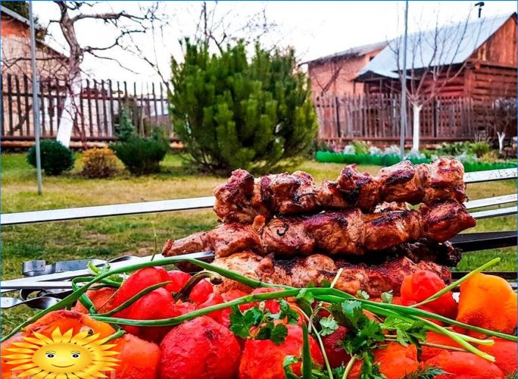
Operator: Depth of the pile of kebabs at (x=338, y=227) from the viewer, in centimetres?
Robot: 94.7 cm
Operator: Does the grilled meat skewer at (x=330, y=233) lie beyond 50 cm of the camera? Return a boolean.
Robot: true
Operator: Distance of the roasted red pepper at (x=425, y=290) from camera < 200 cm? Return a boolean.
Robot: true
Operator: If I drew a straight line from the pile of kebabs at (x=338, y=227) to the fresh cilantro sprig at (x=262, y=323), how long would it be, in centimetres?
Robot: 30.5 cm
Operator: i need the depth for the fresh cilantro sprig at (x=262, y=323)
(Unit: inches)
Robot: 26.0 in
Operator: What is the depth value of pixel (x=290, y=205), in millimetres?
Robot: 980 mm
